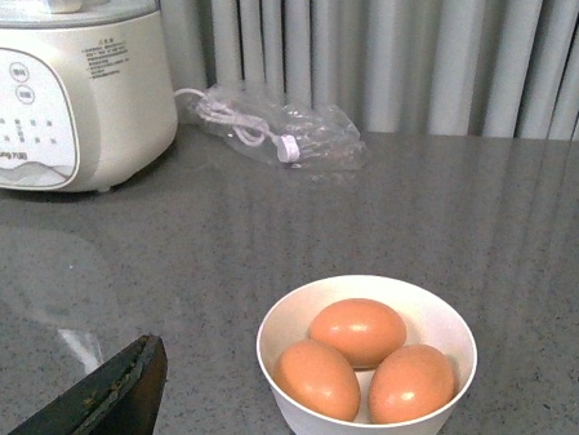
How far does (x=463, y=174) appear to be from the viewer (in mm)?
582

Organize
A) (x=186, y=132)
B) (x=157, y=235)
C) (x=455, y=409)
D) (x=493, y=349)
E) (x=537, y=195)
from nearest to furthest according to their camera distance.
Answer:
(x=455, y=409) → (x=493, y=349) → (x=157, y=235) → (x=537, y=195) → (x=186, y=132)

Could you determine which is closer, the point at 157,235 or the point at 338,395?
the point at 338,395

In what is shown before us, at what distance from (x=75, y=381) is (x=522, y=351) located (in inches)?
11.23

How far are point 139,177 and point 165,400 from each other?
32.8cm

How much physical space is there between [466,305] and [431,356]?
124 mm

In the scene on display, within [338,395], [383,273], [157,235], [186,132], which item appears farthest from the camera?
[186,132]

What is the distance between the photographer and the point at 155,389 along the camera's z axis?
3.78 inches

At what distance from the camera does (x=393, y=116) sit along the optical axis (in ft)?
2.383

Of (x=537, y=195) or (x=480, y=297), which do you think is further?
(x=537, y=195)

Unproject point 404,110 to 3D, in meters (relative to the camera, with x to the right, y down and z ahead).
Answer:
(0.165, -0.153, 0.731)

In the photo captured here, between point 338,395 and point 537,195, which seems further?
point 537,195

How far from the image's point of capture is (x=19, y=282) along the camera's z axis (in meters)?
0.409

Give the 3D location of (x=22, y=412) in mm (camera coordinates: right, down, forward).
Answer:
(-152, 111, 296)

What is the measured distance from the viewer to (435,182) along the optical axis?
0.565 metres

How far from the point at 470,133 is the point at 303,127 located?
0.276m

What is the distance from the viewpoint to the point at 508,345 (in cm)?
33.3

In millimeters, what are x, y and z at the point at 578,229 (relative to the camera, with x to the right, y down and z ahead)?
(275, 11, 469)

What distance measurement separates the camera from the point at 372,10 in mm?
673

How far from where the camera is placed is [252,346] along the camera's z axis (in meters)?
0.338

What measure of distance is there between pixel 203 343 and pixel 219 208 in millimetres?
195

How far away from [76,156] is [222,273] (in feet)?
0.605

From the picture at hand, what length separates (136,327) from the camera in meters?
0.359
